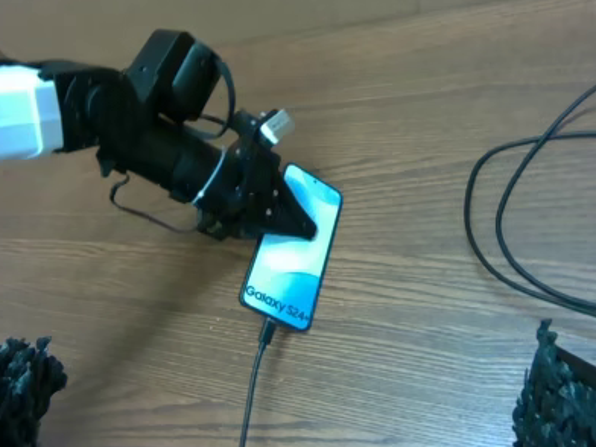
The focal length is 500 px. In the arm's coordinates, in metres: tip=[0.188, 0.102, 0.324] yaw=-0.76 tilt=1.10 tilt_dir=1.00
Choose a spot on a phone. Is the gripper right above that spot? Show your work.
Phone: at (286, 271)
Going straight down, the gripper lands: below the picture
Error right in the picture ≈ -0.120 m
Error up in the picture ≈ 0.188 m
Picture right, in the arm's axes = (cos(yaw), sin(yaw)) = (cos(-0.76), sin(-0.76)) = (0.725, -0.689)
Picture up, in the arm's axes = (-sin(yaw), cos(yaw)) = (0.689, 0.725)
Move = error right · picture right + error up · picture up = -0.120 · (0.725, -0.689) + 0.188 · (0.689, 0.725) = (0.043, 0.219) m
Target = tip + move = (0.188, 0.102) + (0.043, 0.219) = (0.231, 0.321) m
Distance to move = √(0.043² + 0.219²) = 0.223 m
Lined up (within 0.02 m)? 0.223 ≥ 0.02, so no
